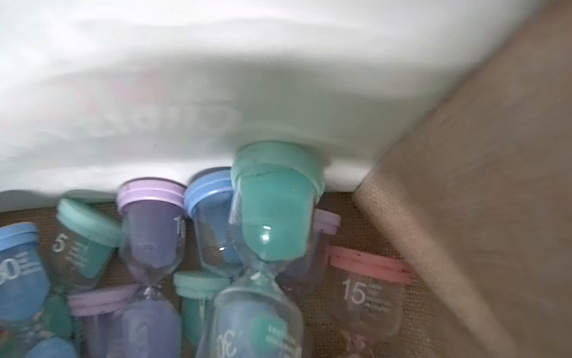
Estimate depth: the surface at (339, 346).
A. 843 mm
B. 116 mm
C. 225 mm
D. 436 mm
C
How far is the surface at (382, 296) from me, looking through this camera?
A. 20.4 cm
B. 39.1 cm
A
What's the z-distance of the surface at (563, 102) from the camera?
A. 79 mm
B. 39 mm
A
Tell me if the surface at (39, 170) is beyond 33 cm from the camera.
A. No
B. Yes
A
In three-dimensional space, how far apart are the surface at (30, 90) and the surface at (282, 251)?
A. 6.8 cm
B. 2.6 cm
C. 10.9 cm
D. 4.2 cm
C
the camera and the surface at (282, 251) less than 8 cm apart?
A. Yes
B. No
B
